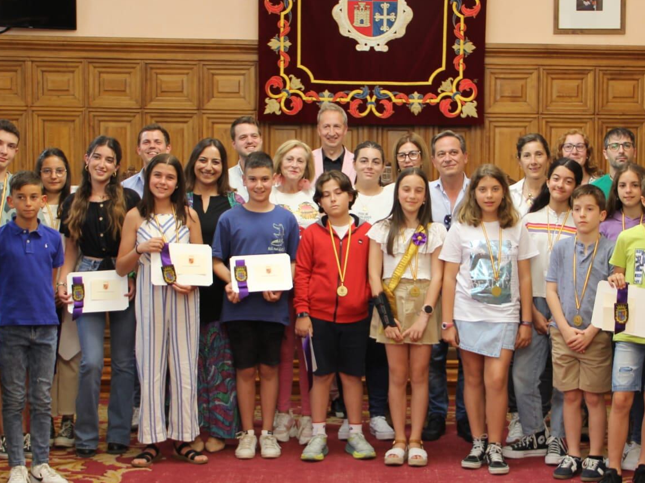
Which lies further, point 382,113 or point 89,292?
point 382,113

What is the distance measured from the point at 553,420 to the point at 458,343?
627 mm

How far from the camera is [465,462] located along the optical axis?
4.55 meters

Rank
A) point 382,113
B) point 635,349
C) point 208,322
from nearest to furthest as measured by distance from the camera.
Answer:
point 635,349 → point 208,322 → point 382,113

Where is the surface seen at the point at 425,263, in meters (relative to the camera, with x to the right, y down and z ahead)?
(0.48, 0.10, 4.70)

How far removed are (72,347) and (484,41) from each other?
4.53 m

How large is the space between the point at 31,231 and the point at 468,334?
1918 mm

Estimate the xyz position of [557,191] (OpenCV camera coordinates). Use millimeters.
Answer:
(1075, -230, 4641)

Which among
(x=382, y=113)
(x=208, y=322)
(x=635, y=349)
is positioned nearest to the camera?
(x=635, y=349)

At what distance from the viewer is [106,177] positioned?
196 inches

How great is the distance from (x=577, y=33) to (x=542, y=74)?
43 cm

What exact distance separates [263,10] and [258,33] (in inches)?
7.2

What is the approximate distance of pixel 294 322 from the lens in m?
5.09

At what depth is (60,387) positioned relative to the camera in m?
5.16

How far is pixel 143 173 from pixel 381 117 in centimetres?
343

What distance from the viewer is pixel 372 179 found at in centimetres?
534

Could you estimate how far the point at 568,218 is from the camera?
4643 mm

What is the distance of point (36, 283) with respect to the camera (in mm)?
4324

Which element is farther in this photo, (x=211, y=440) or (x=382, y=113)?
(x=382, y=113)

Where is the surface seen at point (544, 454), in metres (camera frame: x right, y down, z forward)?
(1.06, 1.02, 4.79)

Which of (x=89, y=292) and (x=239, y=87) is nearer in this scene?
(x=89, y=292)

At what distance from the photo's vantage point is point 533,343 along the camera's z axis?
468 centimetres

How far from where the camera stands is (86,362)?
15.9 ft
